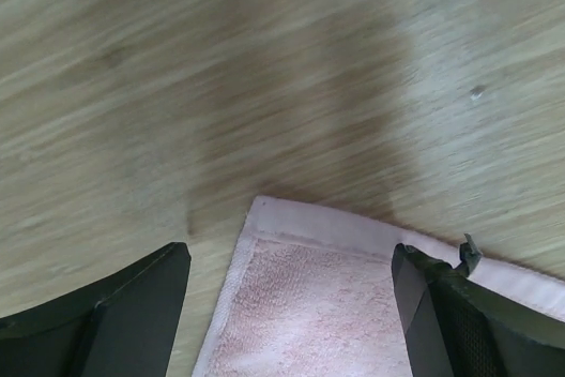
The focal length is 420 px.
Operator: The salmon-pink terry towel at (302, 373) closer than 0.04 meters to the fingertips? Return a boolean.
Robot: False
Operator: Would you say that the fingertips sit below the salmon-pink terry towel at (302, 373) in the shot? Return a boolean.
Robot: False
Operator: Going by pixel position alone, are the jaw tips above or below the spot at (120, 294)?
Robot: Above
